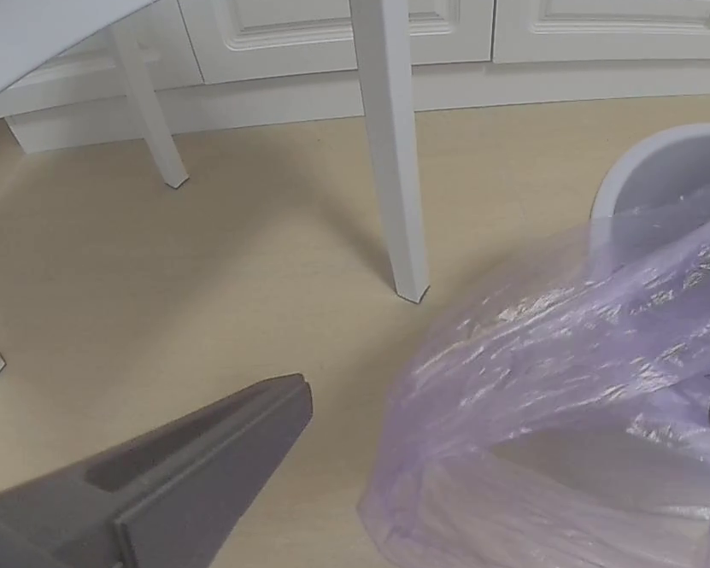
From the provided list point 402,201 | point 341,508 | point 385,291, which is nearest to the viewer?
point 402,201

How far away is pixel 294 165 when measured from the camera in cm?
59.6

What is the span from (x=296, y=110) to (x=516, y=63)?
0.328 metres

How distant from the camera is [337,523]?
0.358 meters

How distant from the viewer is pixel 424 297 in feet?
1.486

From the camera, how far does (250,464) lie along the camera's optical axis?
90 millimetres

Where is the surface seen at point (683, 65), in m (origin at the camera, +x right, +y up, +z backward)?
(0.503, 0.331, -0.502)

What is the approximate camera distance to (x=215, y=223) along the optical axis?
0.558 metres

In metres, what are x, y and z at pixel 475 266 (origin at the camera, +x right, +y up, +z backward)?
(0.125, 0.016, -0.462)

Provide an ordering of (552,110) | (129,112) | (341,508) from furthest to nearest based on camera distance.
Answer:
(129,112) → (552,110) → (341,508)

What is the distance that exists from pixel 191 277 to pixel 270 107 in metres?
0.271

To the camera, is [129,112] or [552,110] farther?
[129,112]

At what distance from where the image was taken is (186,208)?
1.902ft

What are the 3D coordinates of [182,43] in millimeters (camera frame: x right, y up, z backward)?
(-244, 293, -535)

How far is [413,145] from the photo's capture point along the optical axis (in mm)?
300

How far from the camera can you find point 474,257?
1.536 ft

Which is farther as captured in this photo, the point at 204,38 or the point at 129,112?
the point at 129,112

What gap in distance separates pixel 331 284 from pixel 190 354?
15.9cm

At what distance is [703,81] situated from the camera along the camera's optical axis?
522 millimetres

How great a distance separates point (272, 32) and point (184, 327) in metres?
0.364

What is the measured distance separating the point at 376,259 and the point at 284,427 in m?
0.394

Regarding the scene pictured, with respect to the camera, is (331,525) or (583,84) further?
(583,84)

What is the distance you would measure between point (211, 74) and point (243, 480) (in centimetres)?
60.1
